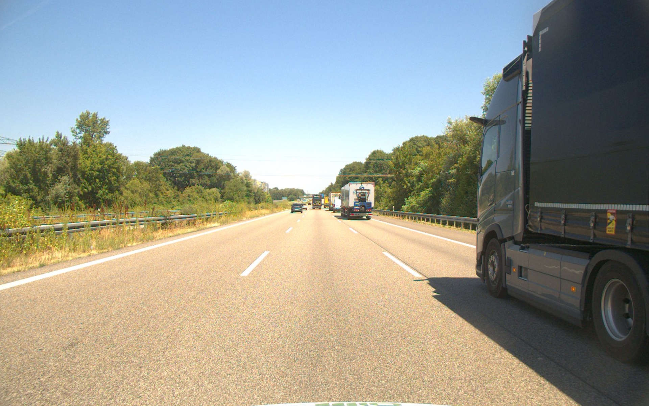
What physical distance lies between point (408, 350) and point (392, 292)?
378 cm

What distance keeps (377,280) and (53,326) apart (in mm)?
6178

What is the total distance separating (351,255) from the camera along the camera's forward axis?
16516mm

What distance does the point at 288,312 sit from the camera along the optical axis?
25.6 ft

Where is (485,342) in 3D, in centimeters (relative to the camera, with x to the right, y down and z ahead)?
(176, 154, 616)

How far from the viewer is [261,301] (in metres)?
8.67

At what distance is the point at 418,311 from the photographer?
7.93 meters

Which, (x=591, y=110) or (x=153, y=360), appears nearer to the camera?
(x=153, y=360)

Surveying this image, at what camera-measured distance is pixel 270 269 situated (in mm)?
12737

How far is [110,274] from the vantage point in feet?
37.9

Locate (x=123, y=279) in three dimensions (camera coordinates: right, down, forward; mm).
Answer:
(-4111, 1524, 10898)

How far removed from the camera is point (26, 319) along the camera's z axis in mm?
7202

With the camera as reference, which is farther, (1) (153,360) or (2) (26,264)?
(2) (26,264)

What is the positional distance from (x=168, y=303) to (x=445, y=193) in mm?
45606

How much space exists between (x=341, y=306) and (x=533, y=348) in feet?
10.1

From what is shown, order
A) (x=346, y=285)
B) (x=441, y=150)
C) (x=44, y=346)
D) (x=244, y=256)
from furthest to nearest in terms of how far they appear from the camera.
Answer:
(x=441, y=150) → (x=244, y=256) → (x=346, y=285) → (x=44, y=346)

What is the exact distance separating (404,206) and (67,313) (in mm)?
64802

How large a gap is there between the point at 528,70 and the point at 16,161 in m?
60.8

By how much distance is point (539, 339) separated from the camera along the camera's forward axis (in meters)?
6.29

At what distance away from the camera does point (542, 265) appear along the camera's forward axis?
294 inches

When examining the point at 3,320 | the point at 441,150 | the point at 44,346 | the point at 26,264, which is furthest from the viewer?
the point at 441,150

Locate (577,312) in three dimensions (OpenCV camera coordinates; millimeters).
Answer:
(2898, 1259, 6390)

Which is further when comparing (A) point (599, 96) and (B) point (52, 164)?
(B) point (52, 164)
